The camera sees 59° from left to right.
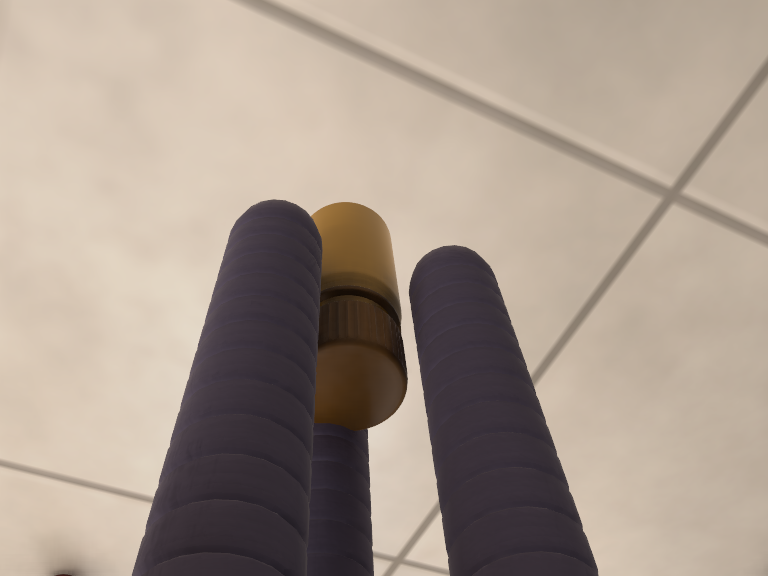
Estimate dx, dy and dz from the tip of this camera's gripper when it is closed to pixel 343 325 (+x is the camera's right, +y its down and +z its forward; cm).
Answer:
(0.0, 0.7, -2.3)

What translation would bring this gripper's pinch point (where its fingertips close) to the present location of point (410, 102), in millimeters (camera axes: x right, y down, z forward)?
(18, -79, 153)

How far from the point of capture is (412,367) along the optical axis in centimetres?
37.5

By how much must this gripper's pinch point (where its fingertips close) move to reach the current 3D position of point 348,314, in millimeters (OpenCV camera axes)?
(0, 5, -21)

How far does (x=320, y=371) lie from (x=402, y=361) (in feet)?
0.048

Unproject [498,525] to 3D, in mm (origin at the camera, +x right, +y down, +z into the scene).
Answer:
(13, 27, 77)

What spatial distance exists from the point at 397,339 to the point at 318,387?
0.054ft

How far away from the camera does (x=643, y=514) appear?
45.5cm

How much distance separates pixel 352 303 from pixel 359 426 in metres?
0.022

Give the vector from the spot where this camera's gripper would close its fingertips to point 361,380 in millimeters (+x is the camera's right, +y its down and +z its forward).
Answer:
(3, 16, -23)

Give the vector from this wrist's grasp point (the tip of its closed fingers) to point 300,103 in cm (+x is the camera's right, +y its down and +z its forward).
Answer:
(-2.9, -7.8, 15.1)

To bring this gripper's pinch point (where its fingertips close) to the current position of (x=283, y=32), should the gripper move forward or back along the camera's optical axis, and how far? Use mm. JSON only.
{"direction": "forward", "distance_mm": 134}

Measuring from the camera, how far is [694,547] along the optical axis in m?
0.478

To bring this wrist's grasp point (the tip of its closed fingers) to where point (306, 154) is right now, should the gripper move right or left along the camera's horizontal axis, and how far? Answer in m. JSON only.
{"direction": "left", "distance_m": 0.028}

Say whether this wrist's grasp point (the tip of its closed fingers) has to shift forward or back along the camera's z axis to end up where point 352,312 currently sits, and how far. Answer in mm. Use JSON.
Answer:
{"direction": "back", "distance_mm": 19}

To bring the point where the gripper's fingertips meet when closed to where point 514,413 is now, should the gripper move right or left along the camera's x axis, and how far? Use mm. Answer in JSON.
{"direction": "right", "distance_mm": 24}

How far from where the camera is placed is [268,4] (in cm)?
26.9

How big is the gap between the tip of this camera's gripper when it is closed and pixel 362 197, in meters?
0.181

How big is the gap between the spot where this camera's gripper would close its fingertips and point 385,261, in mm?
9

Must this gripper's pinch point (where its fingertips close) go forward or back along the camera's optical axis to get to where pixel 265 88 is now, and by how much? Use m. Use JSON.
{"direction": "forward", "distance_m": 0.146}
